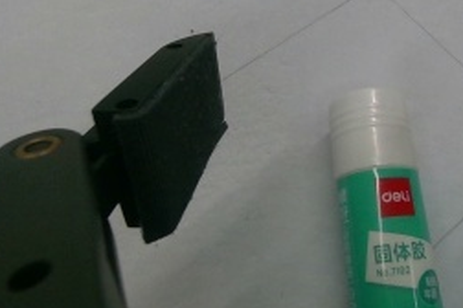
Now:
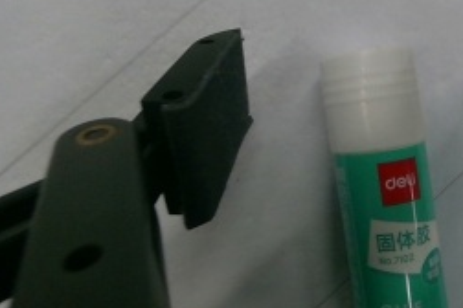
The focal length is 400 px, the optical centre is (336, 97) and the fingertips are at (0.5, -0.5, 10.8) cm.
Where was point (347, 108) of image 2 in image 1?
[347, 136]
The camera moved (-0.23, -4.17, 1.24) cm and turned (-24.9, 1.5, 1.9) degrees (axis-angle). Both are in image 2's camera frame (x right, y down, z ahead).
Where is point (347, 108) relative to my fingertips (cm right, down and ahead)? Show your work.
Match in image 1: (347, 136)
Lens distortion: small
With the camera's turn undone = (347, 136) rotated by (24.9, -1.5, -1.9) degrees = (335, -44)
Shift in y = -44 − 108 = -152 px
Pixels from centre = -44 − 97 = -141 px
Depth = (focal length × move down − pixels from centre × move ahead) / shift = (400 × (-4.17) − (-141) × 1.24) / (-152) = (-1668 − (-174.84)) / (-152) = -1493.16 / (-152) = 9.8 cm
Right of the camera = (x − centre x) × depth / focal length = (347 − 336) × 9.8 / 400 = 0.3 cm
Down from the camera = (y − centre y) × depth / focal length = (108 − 97) × 9.8 / 400 = 0.3 cm
From the fingertips = (right, down, depth) − fingertips = (0.3, 0.3, 9.8) − (0.5, -0.5, 10.8) = (-0.2, 0.8, -1.0) cm
If I closed now, would that point be between the fingertips? yes
